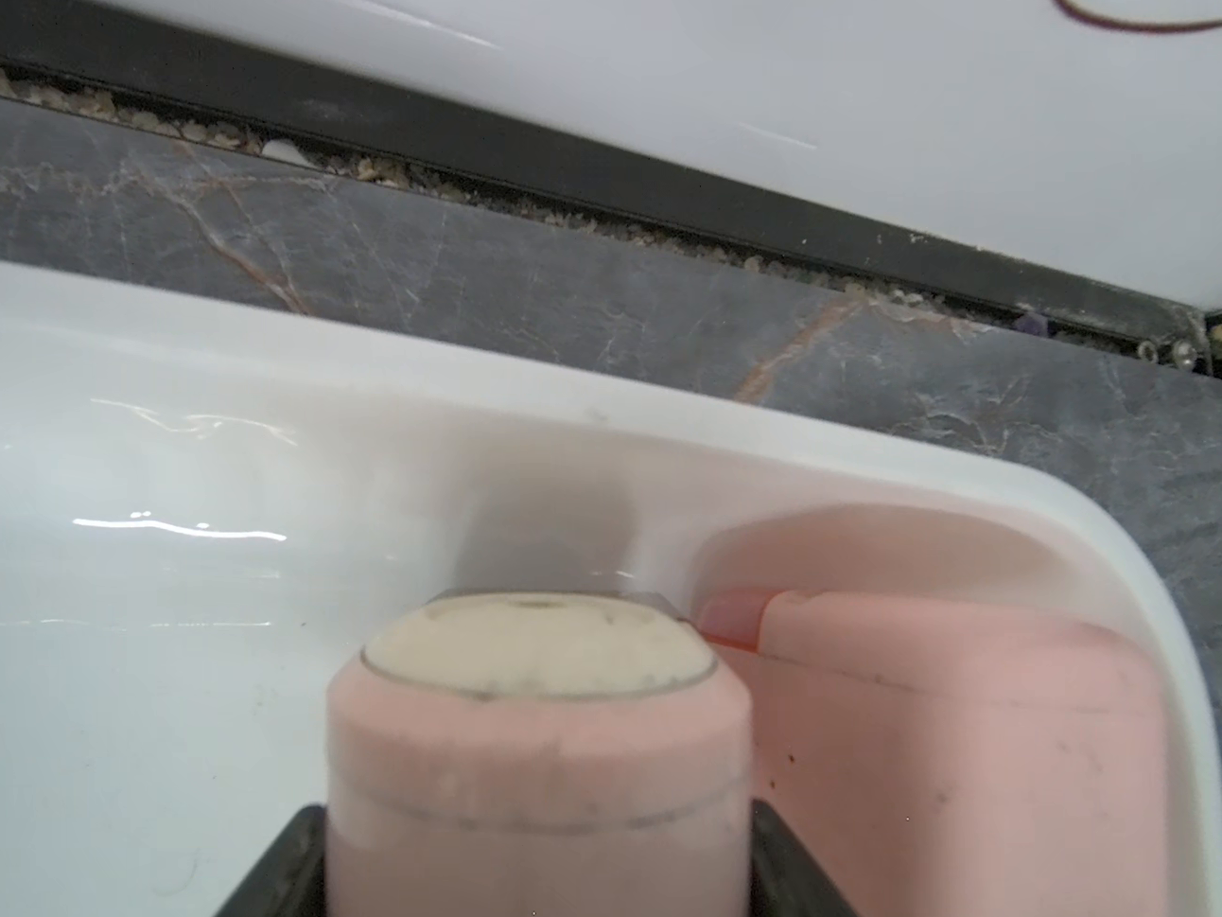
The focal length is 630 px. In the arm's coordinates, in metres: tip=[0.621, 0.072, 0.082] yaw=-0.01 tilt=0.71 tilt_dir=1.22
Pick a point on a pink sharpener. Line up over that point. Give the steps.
Pink sharpener: pixel (536, 744)
Spot straight below the gripper: (535, 836)
Gap right in the image ≈ -0.009 m
Gap up in the image ≈ 0.018 m
Image right, in the arm's axes = (cos(yaw), sin(yaw)) = (cos(-0.01), sin(-0.01)) = (1.000, -0.010)
Image up, in the arm's axes = (-sin(yaw), cos(yaw)) = (0.010, 1.000)
Move = gap right × image right + gap up × image up = -0.009 × (1.000, -0.010) + 0.018 × (0.010, 1.000) = (-0.009, 0.018) m
Goal = tip + move = (0.621, 0.072) + (-0.009, 0.018) = (0.612, 0.090) m
Distance to move = √((-0.009)² + 0.018²) = 0.02012 m
Lined up to begin with (within 0.02 m)? 0.02012 ≥ 0.02, so no
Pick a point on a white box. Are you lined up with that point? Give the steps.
White box: pixel (724, 441)
Spot straight below the gripper: (535, 836)
Gap right in the image ≈ 0.027 m
Gap up in the image ≈ 0.056 m
Image right, in the arm's axes = (cos(yaw), sin(yaw)) = (cos(-0.01), sin(-0.01)) = (1.000, -0.010)
Image up, in the arm's axes = (-sin(yaw), cos(yaw)) = (0.010, 1.000)
Move = gap right × image right + gap up × image up = 0.027 × (1.000, -0.010) + 0.056 × (0.010, 1.000) = (0.028, 0.056) m
Goal = tip + move = (0.621, 0.072) + (0.028, 0.056) = (0.649, 0.128) m
Distance to move = √(0.028² + 0.056²) = 0.063 m
Lined up (within 0.02 m)? 0.063 ≥ 0.02, so no
